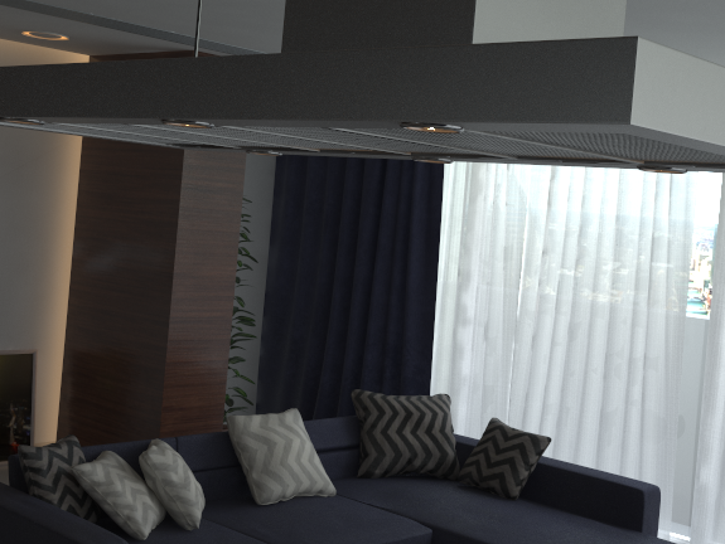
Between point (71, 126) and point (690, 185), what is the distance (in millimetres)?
4998

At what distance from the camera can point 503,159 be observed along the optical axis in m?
1.28

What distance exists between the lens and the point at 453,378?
23.1ft

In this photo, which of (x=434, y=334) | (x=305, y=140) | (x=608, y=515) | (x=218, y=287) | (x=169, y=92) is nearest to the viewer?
(x=169, y=92)

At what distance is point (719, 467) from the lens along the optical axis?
5797mm

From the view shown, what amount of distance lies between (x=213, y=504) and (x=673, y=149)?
15.0ft

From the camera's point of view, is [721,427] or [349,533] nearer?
[349,533]

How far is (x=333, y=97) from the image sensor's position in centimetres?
94

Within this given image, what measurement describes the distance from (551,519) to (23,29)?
377 cm

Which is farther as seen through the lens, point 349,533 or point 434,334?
point 434,334

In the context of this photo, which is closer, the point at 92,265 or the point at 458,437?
the point at 458,437

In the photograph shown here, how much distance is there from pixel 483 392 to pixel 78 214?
8.99 feet

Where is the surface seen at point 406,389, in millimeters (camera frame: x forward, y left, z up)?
(7232, -286, -759)

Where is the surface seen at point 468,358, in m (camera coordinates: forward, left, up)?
(7.04, -0.67, -0.54)

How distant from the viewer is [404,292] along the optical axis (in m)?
7.35

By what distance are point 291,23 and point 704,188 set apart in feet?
17.4

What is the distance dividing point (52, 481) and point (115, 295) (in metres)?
2.30

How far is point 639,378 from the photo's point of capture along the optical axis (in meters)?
6.20

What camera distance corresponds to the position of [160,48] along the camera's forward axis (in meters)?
6.30

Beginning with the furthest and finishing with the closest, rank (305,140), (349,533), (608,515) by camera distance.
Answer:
(608,515), (349,533), (305,140)

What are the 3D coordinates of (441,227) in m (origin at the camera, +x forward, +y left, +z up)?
(7.16, -0.51, 0.29)

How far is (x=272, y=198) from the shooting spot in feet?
26.8

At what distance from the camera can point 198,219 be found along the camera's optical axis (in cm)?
639
